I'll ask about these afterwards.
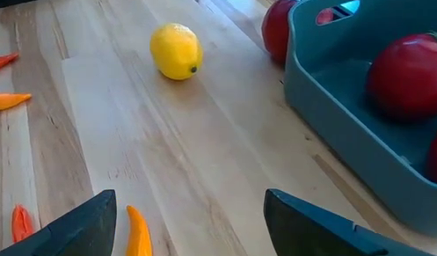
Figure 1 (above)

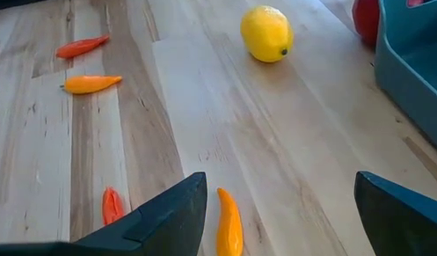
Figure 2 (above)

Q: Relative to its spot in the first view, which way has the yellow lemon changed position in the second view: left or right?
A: right
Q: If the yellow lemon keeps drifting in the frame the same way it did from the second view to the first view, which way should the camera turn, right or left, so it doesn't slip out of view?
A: left
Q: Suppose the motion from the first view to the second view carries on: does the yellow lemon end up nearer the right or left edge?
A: right
